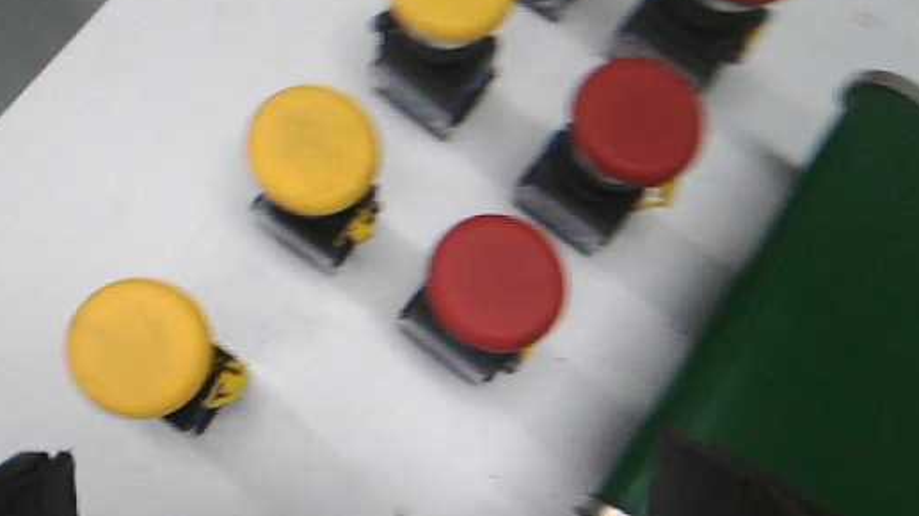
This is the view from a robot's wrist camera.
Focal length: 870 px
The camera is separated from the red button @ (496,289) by 23cm.
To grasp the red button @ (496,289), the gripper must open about 4cm.
